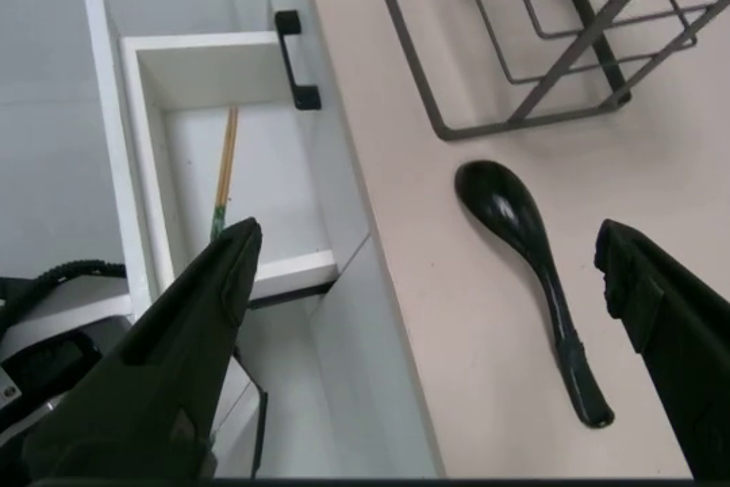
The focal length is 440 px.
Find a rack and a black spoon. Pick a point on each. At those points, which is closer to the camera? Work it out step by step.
Rack: pixel (599, 20), depth ≈ 19.2 cm
Black spoon: pixel (494, 195), depth ≈ 24.5 cm
Comparison: 19.2 < 24.5
Closer to the camera: rack
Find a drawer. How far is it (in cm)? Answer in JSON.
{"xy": [200, 69], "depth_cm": 57.7}
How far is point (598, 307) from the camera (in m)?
0.269
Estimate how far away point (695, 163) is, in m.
0.332
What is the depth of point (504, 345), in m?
0.245
